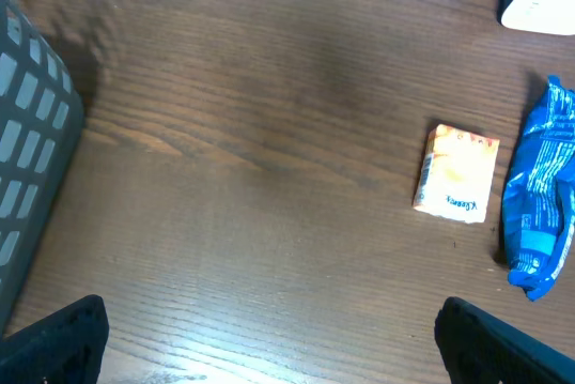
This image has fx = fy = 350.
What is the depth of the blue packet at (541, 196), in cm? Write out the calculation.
True size ≈ 17.5 cm
Opposite edges: (521, 286), (567, 90)
Apparent size = sqrt((567 - 521)^2 + (286 - 90)^2) = 201 px
Distance from the camera = focal length * true size / apparent size = 350 * 17.5 / 201 = 30.5 cm
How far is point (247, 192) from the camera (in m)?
0.320
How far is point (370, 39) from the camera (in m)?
0.342
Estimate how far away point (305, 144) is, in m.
0.326
